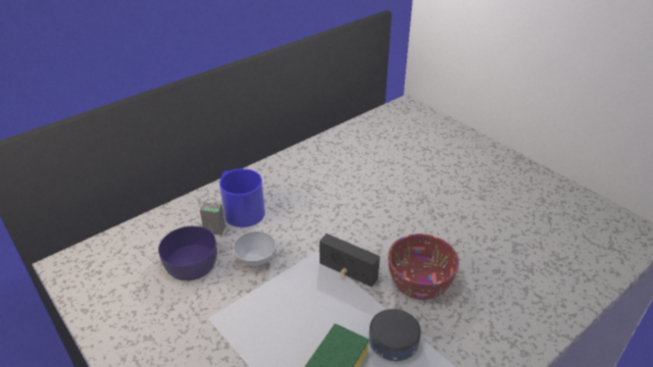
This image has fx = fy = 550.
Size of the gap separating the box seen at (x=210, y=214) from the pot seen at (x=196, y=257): 29 millimeters
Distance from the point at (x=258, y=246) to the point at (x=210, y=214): 115 millimeters
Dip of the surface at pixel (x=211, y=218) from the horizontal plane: 90°
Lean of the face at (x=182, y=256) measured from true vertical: 90°
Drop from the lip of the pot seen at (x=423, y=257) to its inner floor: 48 millimeters
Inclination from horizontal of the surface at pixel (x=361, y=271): 90°
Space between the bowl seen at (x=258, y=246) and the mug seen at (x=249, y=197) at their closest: 56 millimeters
